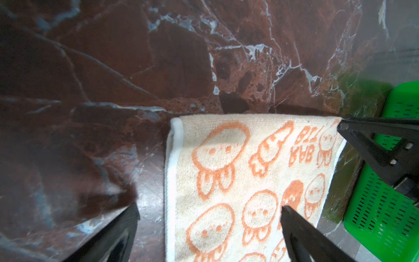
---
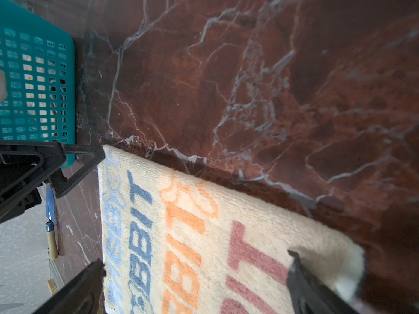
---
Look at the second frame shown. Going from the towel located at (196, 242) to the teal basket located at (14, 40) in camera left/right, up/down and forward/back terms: 21.3 cm to the left, 19.4 cm up and 7.6 cm forward.
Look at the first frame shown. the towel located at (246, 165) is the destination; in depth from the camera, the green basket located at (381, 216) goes closer
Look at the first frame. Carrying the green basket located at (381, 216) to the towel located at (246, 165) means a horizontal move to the left in the frame.
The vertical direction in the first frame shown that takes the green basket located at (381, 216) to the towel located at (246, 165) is up.
